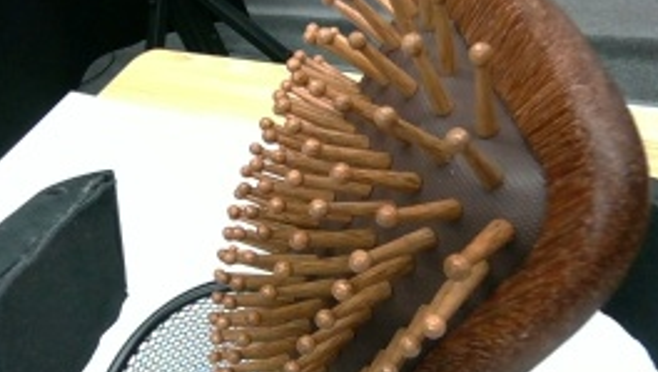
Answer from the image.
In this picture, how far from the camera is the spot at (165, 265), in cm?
34.4 centimeters.
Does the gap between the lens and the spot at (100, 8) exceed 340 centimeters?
No.
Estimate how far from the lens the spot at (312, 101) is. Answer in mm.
86 millimeters.
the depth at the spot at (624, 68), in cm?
119.4 centimeters.
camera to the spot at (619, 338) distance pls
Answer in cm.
24.8 centimeters.
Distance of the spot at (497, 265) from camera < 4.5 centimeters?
No.
